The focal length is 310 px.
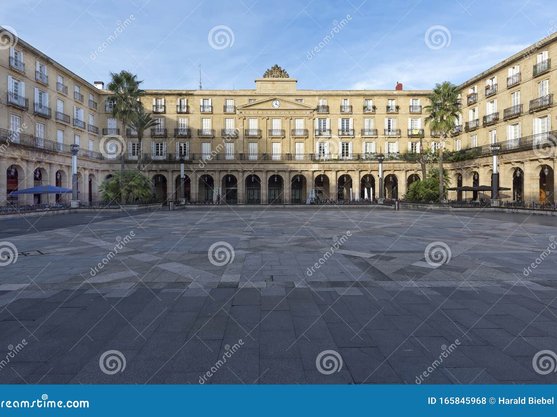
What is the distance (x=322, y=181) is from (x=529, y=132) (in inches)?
981

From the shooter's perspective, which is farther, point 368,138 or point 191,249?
point 368,138

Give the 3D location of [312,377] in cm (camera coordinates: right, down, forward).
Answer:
(32, 159, 292)

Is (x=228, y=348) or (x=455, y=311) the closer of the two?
(x=228, y=348)

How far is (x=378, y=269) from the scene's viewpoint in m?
7.00

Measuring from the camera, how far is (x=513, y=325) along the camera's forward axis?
406cm

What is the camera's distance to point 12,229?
1478 centimetres

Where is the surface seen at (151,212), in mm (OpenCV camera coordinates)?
(-11736, 331, 28647)

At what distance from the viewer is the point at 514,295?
5.21 meters

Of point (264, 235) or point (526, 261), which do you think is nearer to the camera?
point (526, 261)

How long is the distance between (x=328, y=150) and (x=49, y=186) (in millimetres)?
33627

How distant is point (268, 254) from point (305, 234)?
4287mm

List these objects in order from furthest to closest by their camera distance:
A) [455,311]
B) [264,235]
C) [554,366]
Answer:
[264,235] > [455,311] > [554,366]

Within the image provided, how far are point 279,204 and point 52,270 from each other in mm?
33001

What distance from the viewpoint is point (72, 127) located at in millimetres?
36221

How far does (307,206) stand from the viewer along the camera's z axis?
36224 mm

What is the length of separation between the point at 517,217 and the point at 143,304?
24494 mm

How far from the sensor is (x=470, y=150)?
38.4 m

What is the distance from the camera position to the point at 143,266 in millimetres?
7164

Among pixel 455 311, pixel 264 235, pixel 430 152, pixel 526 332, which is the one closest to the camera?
pixel 526 332

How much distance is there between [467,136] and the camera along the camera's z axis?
39.7 metres

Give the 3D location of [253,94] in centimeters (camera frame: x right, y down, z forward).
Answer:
(-369, -1660, 4518)

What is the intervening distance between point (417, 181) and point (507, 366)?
34.7 metres
